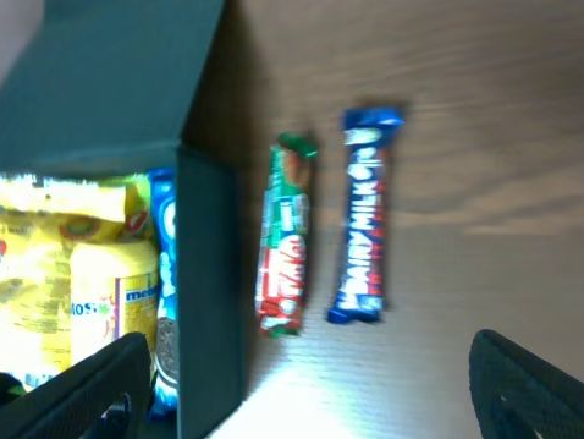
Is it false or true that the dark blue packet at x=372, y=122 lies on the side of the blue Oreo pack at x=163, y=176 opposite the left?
True
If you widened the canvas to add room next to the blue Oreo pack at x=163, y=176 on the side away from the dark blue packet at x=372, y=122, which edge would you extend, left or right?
Left
